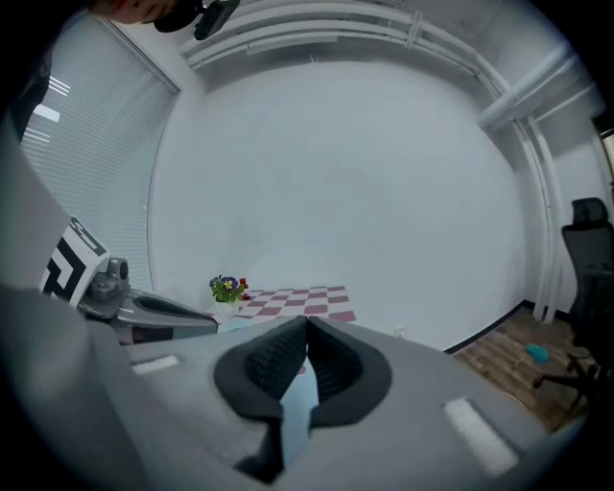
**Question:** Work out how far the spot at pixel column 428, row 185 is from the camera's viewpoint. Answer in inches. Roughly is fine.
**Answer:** 27in

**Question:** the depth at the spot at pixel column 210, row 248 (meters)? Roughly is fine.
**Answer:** 0.82m

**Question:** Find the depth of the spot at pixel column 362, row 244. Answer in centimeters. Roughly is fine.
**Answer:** 73cm

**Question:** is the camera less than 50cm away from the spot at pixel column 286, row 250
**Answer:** no

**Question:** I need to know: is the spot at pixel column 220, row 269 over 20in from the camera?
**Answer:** yes

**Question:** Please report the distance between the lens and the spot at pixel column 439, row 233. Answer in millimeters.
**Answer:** 684mm

